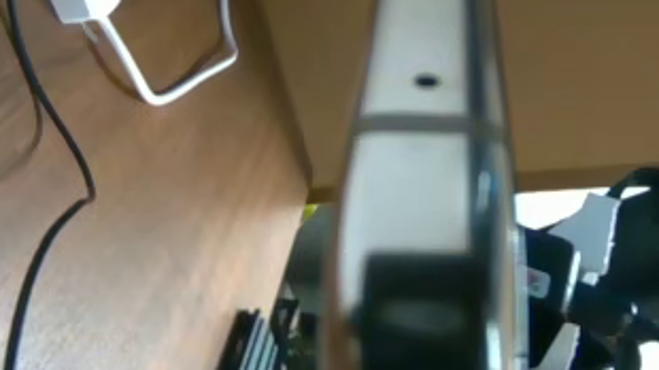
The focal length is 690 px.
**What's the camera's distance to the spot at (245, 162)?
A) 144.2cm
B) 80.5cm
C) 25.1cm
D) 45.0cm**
B) 80.5cm

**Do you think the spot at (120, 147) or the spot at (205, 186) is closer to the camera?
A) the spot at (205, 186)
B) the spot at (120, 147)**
B) the spot at (120, 147)

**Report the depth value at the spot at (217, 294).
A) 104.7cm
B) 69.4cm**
B) 69.4cm

